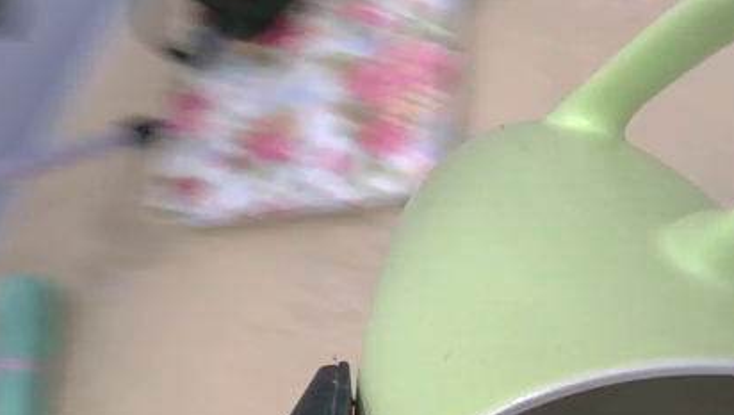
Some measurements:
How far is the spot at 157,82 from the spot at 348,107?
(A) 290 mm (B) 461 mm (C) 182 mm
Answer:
C
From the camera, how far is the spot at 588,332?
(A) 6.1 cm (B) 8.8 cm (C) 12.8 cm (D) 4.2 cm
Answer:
B
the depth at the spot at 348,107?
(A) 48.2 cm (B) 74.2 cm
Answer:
A
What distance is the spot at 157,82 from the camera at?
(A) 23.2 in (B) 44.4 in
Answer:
A
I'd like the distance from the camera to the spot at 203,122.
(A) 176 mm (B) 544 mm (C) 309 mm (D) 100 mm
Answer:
B
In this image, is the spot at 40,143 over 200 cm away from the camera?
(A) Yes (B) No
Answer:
B
